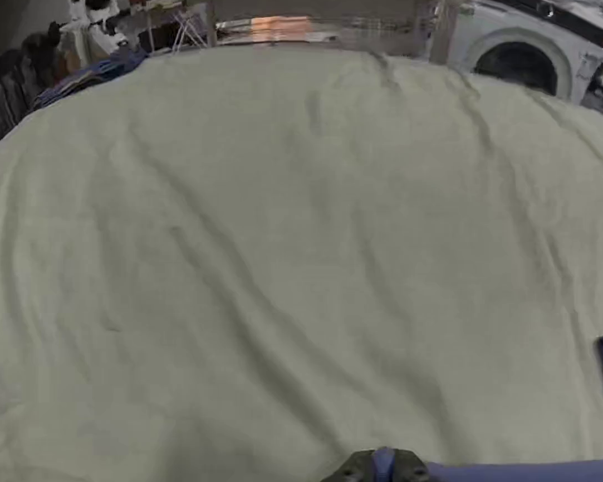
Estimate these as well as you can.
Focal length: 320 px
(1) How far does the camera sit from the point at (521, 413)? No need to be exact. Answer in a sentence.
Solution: The point at (521, 413) sits about 11 centimetres away.
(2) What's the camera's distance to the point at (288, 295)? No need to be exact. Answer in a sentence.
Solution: It's about 17 centimetres away.
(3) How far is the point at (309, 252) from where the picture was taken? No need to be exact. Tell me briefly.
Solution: 19 centimetres, roughly.
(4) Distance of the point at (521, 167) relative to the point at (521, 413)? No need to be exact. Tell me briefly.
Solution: Close to 25 centimetres.
